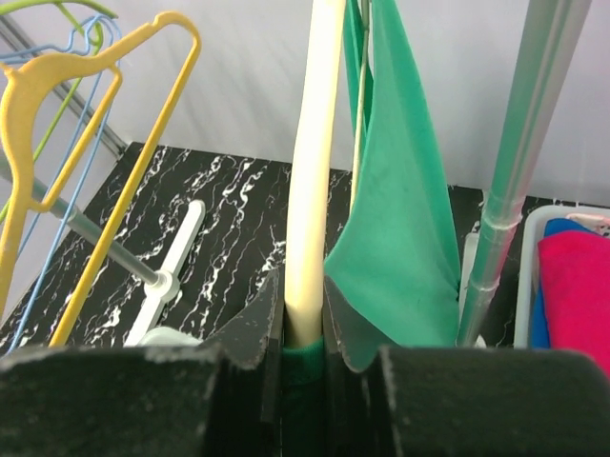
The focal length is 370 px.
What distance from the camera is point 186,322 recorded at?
25.90 inches

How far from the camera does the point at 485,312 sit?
0.383m

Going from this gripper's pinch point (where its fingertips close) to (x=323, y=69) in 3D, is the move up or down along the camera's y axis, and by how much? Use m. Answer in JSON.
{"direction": "up", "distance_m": 0.074}

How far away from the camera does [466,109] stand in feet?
1.771

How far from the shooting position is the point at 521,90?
16.5cm

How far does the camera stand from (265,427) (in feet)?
0.210

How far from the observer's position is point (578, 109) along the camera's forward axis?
0.481 m

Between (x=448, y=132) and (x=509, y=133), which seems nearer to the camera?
(x=509, y=133)

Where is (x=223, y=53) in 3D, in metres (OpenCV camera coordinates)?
(-0.137, -0.288, 0.596)

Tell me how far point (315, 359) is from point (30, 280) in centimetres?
90.4

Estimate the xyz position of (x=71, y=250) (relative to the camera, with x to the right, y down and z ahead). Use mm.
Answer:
(-515, 40, 801)

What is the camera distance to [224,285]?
680 mm

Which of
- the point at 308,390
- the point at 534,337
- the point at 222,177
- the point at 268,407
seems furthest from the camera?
the point at 222,177

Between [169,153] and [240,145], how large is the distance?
0.680ft

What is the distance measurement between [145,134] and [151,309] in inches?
17.96

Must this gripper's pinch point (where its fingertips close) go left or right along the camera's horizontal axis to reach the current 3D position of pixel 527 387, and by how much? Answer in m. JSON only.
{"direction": "right", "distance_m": 0.020}

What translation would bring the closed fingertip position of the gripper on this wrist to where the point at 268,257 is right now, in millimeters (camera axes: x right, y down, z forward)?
(-73, 27, 542)

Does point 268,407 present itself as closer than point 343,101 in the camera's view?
Yes

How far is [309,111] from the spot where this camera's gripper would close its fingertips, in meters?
0.065

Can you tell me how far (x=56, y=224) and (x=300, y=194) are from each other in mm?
946

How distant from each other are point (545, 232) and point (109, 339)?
728mm

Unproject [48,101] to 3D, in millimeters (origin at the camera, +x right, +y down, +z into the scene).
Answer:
(-560, -282, 793)

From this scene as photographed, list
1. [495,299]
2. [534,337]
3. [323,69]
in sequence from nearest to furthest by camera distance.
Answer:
[323,69], [534,337], [495,299]

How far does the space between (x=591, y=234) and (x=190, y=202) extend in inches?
27.49

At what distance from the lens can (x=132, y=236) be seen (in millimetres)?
785

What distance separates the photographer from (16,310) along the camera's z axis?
2.451 ft

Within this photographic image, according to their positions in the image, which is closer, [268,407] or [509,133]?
[268,407]
